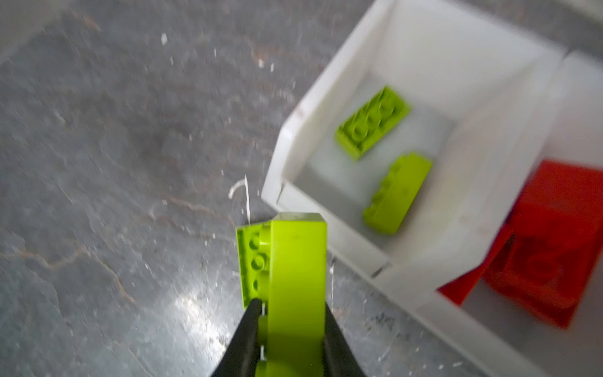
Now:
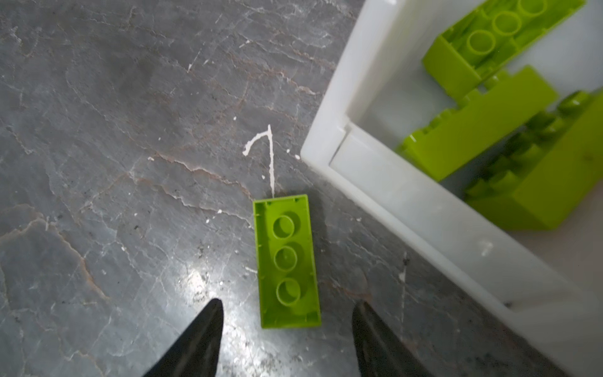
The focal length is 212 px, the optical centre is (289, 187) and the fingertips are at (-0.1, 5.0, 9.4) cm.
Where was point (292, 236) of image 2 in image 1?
[260, 248]
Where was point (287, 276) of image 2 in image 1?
[258, 274]
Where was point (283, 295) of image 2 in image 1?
[256, 287]
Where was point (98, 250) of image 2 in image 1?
[128, 268]
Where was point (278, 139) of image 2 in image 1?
[251, 186]
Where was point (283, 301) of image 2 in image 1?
[256, 291]
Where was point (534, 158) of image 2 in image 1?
[381, 194]
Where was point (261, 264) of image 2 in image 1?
[242, 269]
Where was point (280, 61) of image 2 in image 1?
[251, 134]
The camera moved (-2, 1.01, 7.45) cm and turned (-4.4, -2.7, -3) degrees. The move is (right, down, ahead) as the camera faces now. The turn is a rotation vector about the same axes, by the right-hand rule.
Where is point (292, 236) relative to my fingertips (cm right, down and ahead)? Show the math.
Same point in image 1: (260, 248)
Lens distortion: small
Without the rotation = (260, 248) rotated by (4.4, 2.7, 3) degrees = (268, 229)
Shift in x = 268 − 292 = -24 px
Pixels from centre = 268 − 289 = -21 px
Depth = (focal length × move right − pixels from centre × move ahead) ÷ shift = (212 × (-2) − (-21) × 7.45) ÷ (-24) = (-424 − (-156.45)) ÷ (-24) = -267.55 ÷ (-24) = 11.1 cm
Right of the camera ≈ 0.2 cm
Down from the camera ≈ 2.4 cm
From the fingertips = (right, down, depth) − fingertips = (0.2, 2.4, 11.1) − (-0.1, 5.0, 9.4) = (0.3, -2.6, 1.7) cm
Between the fingers? no
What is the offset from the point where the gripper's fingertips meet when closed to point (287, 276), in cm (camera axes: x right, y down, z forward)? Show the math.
Same point in image 1: (258, 274)
Lens distortion: small
Without the rotation = (258, 274) rotated by (4.4, 2.7, 3) degrees = (265, 254)
Shift in x = 265 − 287 = -22 px
Pixels from centre = 265 − 289 = -24 px
Depth = (focal length × move right − pixels from centre × move ahead) ÷ shift = (212 × (-2) − (-24) × 7.45) ÷ (-22) = (-424 − (-178.8)) ÷ (-22) = -245.2 ÷ (-22) = 11.1 cm
Right of the camera ≈ -0.1 cm
Down from the camera ≈ 4.4 cm
From the fingertips = (right, down, depth) − fingertips = (-0.1, 4.4, 11.1) − (-0.1, 5.0, 9.4) = (0.0, -0.6, 1.7) cm
Between the fingers? no
